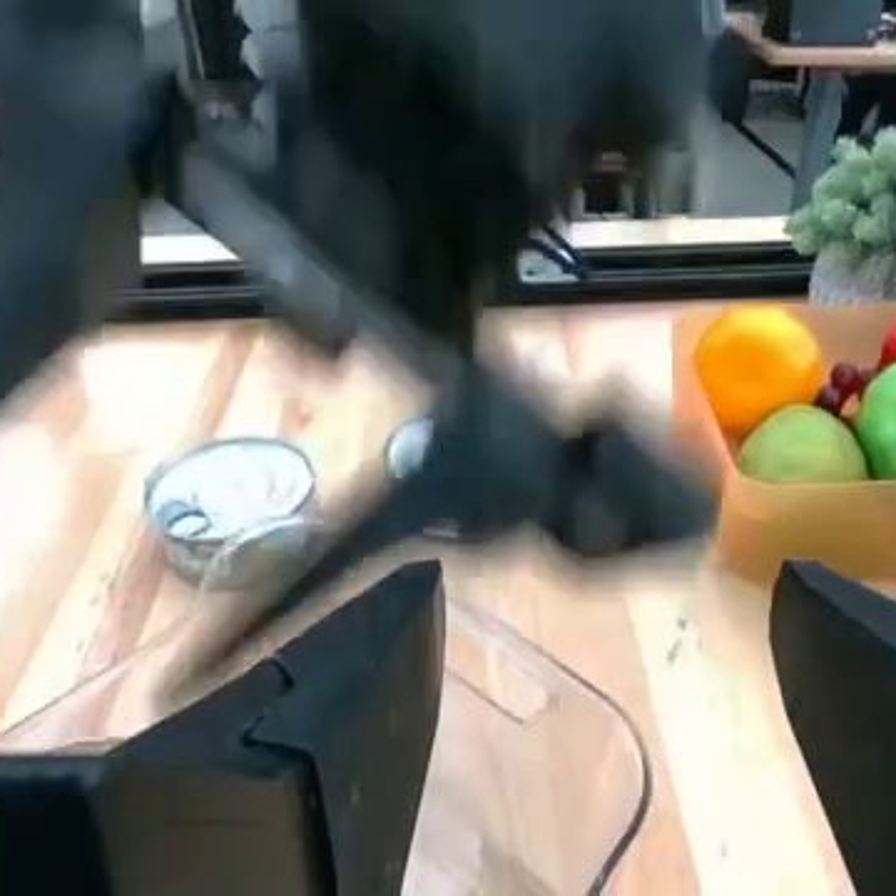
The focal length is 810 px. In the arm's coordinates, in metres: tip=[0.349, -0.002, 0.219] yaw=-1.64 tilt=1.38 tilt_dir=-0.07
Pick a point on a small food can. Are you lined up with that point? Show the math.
Small food can: pixel (232, 496)
Spot straight below the gripper: below the picture
Offset right in the picture ≈ -0.162 m
Offset up in the picture ≈ 0.253 m
Picture right, in the arm's axes = (cos(yaw), sin(yaw)) = (cos(-1.64), sin(-1.64)) = (-0.069, -0.998)
Picture up, in the arm's axes = (-sin(yaw), cos(yaw)) = (0.998, -0.069)
Move = offset right * picture right + offset up * picture up = -0.162 * (-0.069, -0.998) + 0.253 * (0.998, -0.069) = (0.264, 0.144) m
New position = tip + move = (0.349, -0.002) + (0.264, 0.144) = (0.613, 0.142) m
Length of the move = sqrt(0.264^2 + 0.144^2) = 0.301 m
Lined up (within 0.02 m)? 0.301 >= 0.02, so no
